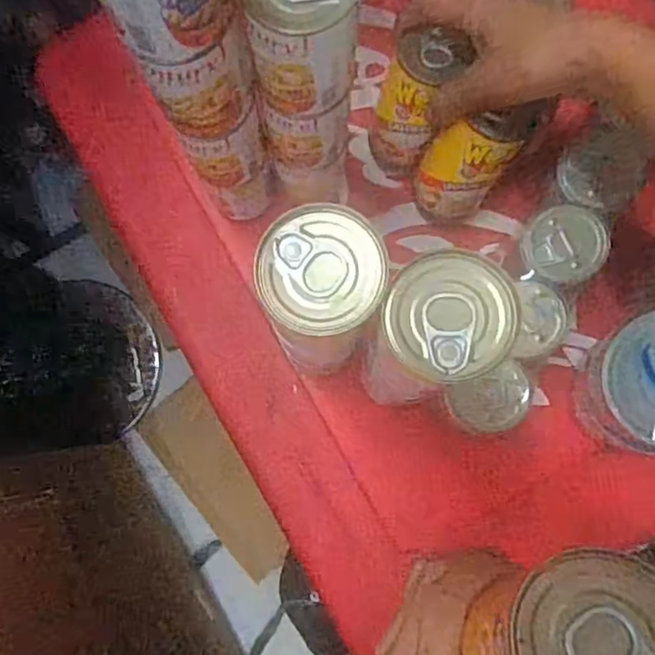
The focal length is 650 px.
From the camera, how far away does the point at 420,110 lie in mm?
449

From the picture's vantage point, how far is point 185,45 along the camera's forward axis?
26.0 cm

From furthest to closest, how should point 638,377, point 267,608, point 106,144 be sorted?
point 267,608 → point 106,144 → point 638,377

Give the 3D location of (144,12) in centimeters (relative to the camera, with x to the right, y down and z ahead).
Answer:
(-6.8, -11.4, 23.8)

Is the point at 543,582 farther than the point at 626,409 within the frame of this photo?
No

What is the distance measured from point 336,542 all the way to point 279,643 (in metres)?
0.54

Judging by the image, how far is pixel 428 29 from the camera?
0.44 meters

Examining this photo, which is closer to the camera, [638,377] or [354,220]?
[354,220]

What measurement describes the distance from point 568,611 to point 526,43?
0.958 feet

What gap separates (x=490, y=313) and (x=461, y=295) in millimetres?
13

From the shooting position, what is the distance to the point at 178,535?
3.163 ft

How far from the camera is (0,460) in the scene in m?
0.60

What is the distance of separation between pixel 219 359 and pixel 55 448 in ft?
1.04

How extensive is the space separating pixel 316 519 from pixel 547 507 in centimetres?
16.9

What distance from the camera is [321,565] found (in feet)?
1.59

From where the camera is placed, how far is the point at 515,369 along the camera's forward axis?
1.358ft

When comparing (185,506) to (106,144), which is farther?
(185,506)

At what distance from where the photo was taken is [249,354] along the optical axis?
499mm

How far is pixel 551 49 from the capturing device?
0.35 meters

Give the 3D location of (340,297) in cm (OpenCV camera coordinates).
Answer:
(0.4, -1.1, 26.2)

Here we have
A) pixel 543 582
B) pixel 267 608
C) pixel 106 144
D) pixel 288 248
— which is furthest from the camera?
pixel 267 608

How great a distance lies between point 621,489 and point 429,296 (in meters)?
0.30

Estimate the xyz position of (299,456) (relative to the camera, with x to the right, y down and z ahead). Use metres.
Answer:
(-0.024, 0.101, 0.497)
